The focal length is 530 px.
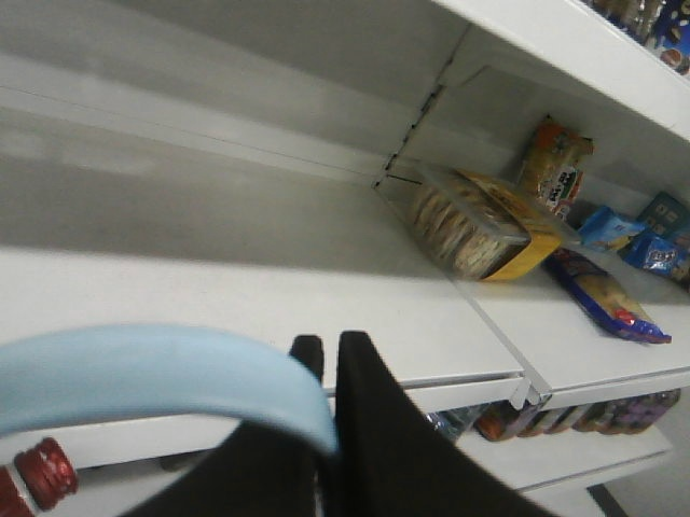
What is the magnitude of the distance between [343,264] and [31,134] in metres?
0.315

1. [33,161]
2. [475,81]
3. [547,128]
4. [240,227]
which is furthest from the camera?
[547,128]

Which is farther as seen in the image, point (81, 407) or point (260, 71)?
point (260, 71)

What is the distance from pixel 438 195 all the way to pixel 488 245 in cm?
8.7

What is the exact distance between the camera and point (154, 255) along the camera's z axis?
0.431 m

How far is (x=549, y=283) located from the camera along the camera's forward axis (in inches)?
32.22

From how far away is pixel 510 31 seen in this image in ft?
0.804

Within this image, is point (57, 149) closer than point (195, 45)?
Yes

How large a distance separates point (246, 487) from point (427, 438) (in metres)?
0.027

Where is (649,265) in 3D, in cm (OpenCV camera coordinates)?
(66.2, 6.4, 111.9)

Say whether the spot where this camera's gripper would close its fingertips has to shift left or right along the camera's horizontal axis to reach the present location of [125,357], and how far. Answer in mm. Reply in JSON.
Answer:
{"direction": "left", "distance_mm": 32}

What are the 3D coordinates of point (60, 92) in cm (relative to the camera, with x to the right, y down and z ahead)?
(-27.2, -14.4, 53.8)

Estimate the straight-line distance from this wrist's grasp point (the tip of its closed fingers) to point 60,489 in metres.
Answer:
0.236

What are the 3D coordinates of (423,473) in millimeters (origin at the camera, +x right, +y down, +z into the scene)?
(11, 30, 67)

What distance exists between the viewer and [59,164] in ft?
1.513

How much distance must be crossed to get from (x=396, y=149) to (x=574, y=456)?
2.373 feet

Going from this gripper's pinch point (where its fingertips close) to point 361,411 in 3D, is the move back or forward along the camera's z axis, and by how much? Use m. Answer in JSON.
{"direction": "back", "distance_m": 0.037}

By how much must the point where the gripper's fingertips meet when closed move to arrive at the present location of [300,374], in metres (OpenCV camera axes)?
(-0.005, -0.007, -0.033)

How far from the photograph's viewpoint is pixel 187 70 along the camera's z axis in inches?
22.79

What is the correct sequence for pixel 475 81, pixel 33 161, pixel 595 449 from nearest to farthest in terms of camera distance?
1. pixel 33 161
2. pixel 475 81
3. pixel 595 449

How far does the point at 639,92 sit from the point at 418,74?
41.7cm

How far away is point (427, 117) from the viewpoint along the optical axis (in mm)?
760

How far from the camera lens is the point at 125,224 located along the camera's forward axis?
1.457ft

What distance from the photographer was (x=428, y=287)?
24.48 inches

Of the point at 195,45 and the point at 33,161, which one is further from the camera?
the point at 195,45

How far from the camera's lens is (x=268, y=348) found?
9.4 centimetres

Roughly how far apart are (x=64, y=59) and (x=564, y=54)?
1.516ft
